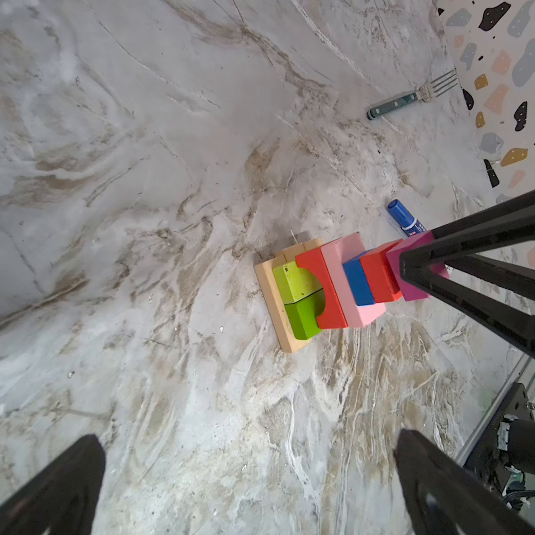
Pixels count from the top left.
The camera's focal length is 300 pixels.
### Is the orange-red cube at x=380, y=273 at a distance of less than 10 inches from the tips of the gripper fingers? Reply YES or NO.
YES.

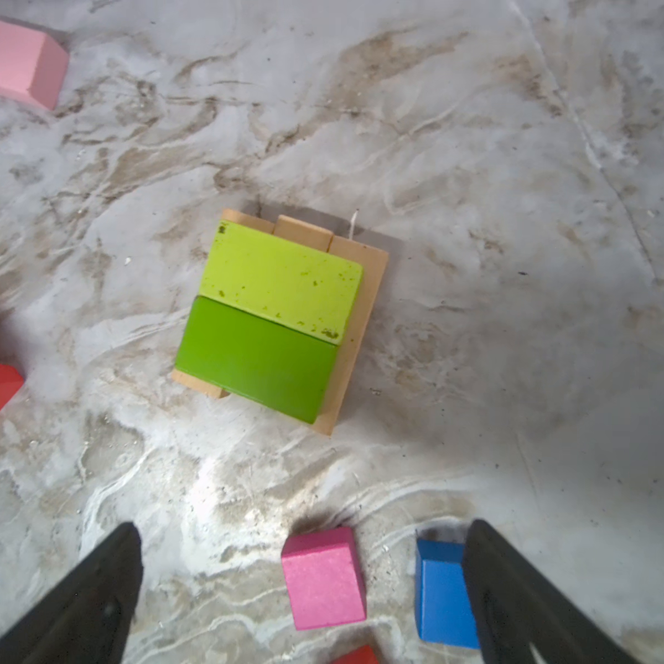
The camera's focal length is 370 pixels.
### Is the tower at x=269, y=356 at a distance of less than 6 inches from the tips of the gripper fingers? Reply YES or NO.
YES.

